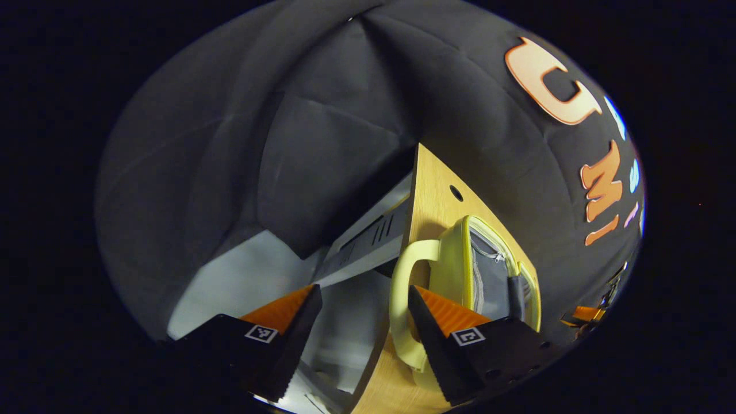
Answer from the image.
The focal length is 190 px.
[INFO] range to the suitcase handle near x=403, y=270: 5.6in.
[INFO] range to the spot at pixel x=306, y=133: 16.9in.
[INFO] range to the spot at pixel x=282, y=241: 30.1in.
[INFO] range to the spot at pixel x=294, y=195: 22.6in.
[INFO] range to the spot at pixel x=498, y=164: 18.0in.
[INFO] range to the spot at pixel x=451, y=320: 3.1in.
